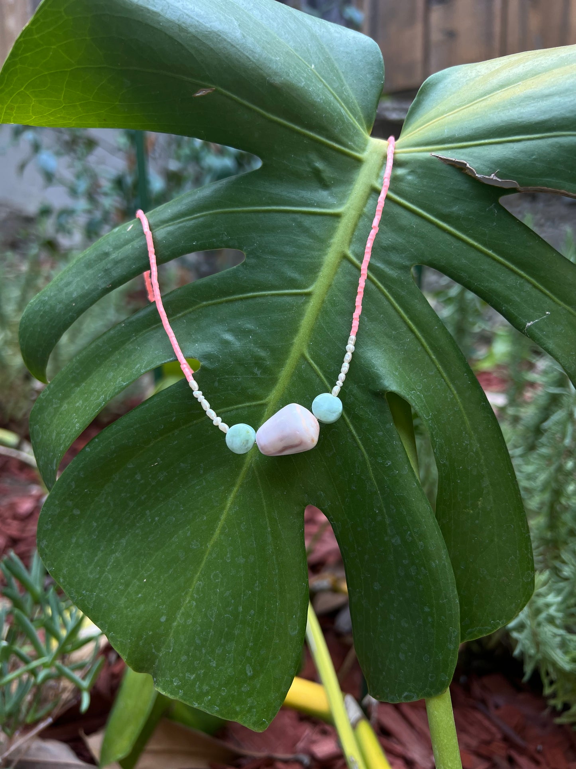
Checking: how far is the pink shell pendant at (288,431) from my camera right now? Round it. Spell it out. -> Ten inches
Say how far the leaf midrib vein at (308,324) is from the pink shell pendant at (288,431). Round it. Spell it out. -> Two inches
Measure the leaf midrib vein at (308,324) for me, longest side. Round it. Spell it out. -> Eight inches
